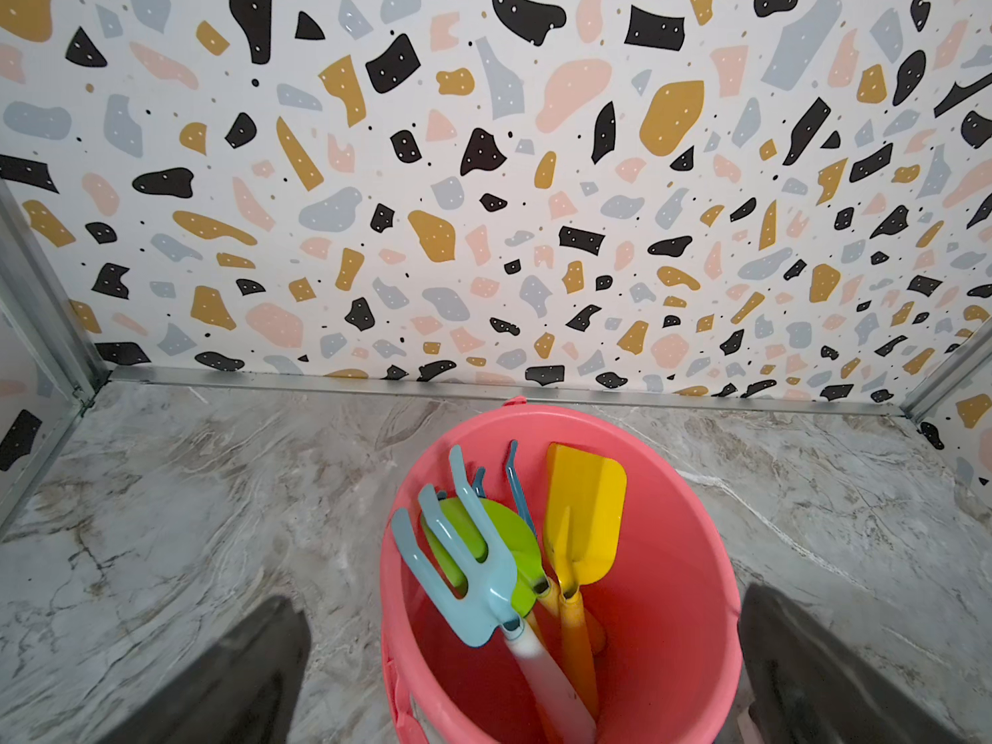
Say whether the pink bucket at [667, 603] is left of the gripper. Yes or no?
no
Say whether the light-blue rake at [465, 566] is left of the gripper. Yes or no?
yes
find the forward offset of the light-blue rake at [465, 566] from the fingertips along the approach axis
about 12.5 cm
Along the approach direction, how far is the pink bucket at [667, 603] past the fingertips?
about 14.6 cm
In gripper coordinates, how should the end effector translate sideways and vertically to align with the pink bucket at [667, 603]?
right 10.0 cm / down 19.6 cm
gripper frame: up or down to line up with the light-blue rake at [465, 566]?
down
